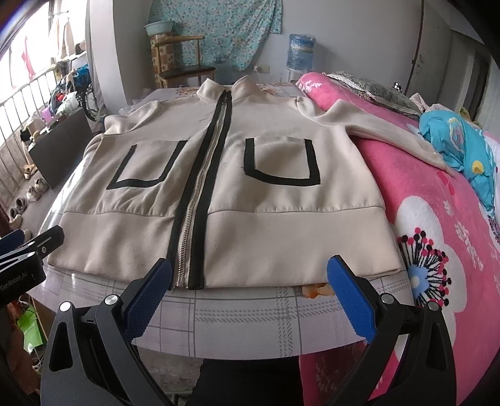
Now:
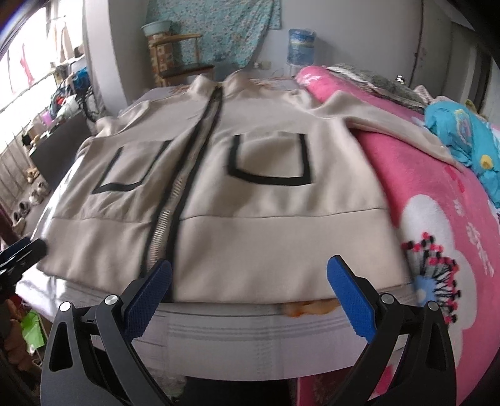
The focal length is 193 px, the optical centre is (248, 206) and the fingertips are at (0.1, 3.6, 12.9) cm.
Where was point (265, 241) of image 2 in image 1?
[283, 233]
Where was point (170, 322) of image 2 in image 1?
[198, 308]
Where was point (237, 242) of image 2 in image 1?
[259, 233]
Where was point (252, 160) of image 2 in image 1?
[266, 162]
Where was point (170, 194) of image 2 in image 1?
[193, 191]
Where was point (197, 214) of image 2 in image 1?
[222, 209]
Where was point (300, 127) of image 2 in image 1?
[305, 133]
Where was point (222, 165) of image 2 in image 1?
[240, 166]
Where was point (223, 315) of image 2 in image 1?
[248, 299]
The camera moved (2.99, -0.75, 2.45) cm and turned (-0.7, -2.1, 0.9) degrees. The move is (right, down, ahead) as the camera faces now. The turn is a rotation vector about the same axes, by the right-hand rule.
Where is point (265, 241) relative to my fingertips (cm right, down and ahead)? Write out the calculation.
Same point in image 1: (283, 233)
Lens distortion: small
Corrected for the turn = (283, 233) rotated by (0.7, 2.1, -0.9) degrees = (291, 230)
Shift in x = 291 - 265 = 26 px
Pixels from centre = 291 - 248 = 43 px
Depth = (focal length × move right - pixels from centre × move ahead) / shift = (193 × 2.99 - 43 × 2.45) / 26 = (577.07 - 105.35) / 26 = 471.72 / 26 = 18.1 cm
Right of the camera = (x - centre x) × depth / focal length = (265 - 248) × 18.1 / 193 = 1.6 cm
Down from the camera = (y - centre y) × depth / focal length = (241 - 206) × 18.1 / 193 = 3.3 cm
From the fingertips = (right, down, depth) - fingertips = (1.6, 3.3, 18.1) - (0.1, 3.6, 12.9) = (1.5, -0.3, 5.2) cm
Would closing now pinch that exact spot? no
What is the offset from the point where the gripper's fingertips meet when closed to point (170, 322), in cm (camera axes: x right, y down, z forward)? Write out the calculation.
Same point in image 1: (198, 308)
Lens distortion: too large to triangulate
Depth by eye ≈ 13.9 cm
Right of the camera ≈ -7.0 cm
Down from the camera ≈ 10.3 cm
From the fingertips = (right, down, depth) - fingertips = (-7.0, 10.3, 13.9) - (0.1, 3.6, 12.9) = (-7.1, 6.7, 1.0) cm
Would closing now pinch that exact spot? no
